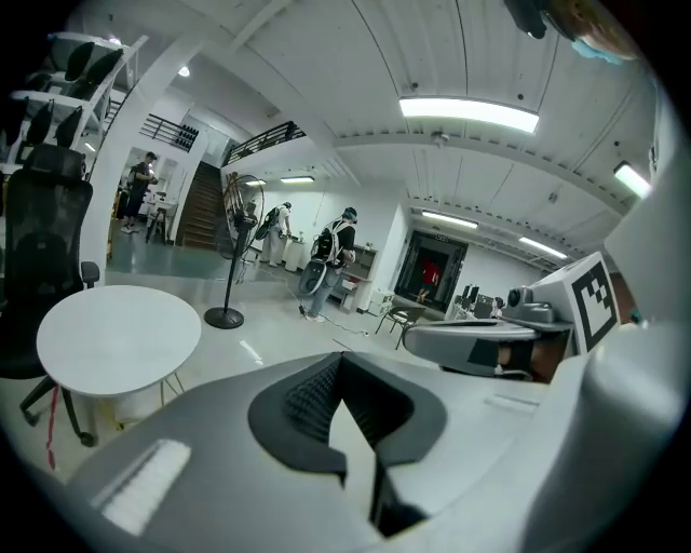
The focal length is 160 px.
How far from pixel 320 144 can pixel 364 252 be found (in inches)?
81.70

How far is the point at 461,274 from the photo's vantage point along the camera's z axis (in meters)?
4.282

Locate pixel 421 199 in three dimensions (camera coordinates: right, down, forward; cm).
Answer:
(188.4, -179.2, 345.8)

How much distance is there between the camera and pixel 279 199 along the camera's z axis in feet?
15.296

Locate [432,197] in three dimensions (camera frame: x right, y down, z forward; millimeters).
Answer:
(1995, -1718, 3150)

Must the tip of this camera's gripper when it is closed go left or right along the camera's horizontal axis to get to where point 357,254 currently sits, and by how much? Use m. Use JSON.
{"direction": "right", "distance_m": 0.294}

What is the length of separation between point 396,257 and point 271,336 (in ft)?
11.506

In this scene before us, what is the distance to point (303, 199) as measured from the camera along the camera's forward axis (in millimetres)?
4181

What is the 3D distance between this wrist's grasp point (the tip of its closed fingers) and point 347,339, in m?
2.027

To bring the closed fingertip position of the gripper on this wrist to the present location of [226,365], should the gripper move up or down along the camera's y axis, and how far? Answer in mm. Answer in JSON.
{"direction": "down", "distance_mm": 603}

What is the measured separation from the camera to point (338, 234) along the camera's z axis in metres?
1.928

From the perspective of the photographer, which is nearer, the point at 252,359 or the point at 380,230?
the point at 252,359

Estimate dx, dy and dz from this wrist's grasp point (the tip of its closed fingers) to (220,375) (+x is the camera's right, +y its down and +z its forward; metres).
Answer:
(-0.819, 0.622, 0.718)

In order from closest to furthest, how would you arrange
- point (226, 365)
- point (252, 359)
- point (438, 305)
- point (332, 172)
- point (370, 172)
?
point (226, 365), point (252, 359), point (370, 172), point (332, 172), point (438, 305)

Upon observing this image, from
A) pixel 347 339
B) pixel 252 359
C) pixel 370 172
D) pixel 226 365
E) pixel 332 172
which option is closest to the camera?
pixel 226 365

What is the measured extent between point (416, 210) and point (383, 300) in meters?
2.624

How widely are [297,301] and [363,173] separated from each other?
116.49 inches

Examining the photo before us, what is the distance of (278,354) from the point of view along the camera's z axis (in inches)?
50.72

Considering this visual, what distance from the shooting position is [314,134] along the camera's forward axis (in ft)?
6.493

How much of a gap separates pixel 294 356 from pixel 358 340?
96.8cm

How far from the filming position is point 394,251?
373.3cm

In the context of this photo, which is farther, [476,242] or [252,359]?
[476,242]

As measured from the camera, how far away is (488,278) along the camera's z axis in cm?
386.9

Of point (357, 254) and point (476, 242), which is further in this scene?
point (476, 242)

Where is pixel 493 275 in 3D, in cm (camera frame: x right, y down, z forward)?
(447.7, 5.3, 379.0)

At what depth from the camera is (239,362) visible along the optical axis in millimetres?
1014

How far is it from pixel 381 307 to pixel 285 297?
1.922m
